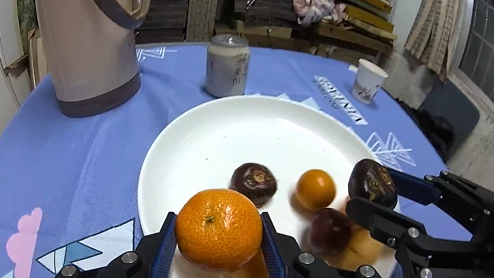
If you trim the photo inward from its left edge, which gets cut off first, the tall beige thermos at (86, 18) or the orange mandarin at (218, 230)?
The tall beige thermos

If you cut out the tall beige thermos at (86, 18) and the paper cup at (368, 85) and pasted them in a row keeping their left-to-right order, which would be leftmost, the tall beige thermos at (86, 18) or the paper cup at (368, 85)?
The tall beige thermos

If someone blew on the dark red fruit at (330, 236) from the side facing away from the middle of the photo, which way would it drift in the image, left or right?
Left

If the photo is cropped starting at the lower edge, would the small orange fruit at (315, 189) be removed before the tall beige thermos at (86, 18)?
Yes

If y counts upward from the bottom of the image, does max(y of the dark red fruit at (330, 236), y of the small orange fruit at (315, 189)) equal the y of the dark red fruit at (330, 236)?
No

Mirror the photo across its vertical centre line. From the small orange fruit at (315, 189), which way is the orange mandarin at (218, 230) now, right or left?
Right

